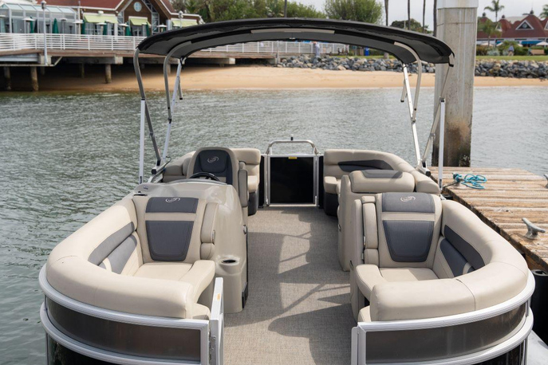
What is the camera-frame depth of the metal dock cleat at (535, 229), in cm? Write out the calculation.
Edges: (521, 219), (544, 233)
Physical size across the view ~ 22.8 cm
Apparent size = sqrt((544 - 521)**2 + (233 - 219)**2) = 27 px
Focal length ~ 650 px
Distance from the camera = focal length * physical size / apparent size = 650 * 22.8 / 27 = 548.9 cm
